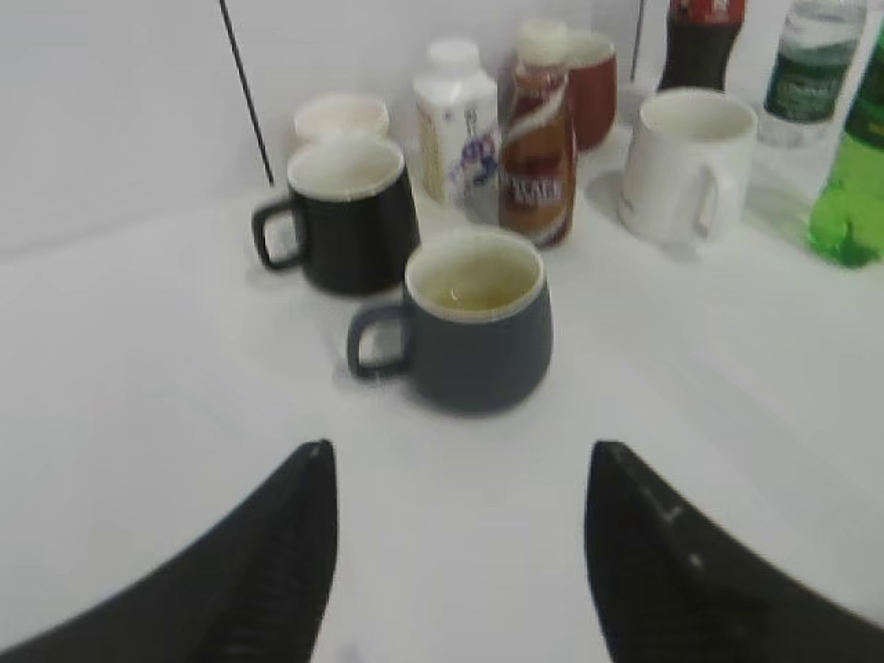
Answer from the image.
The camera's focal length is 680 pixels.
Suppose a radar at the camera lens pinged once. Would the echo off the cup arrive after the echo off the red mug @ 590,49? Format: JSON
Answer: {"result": "no"}
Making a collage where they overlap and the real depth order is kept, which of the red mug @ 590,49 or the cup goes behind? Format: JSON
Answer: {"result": "the red mug"}
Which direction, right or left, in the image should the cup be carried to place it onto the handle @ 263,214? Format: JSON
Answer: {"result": "left"}
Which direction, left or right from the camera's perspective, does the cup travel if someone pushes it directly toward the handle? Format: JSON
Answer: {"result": "left"}
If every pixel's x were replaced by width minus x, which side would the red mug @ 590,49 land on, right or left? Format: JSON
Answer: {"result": "left"}
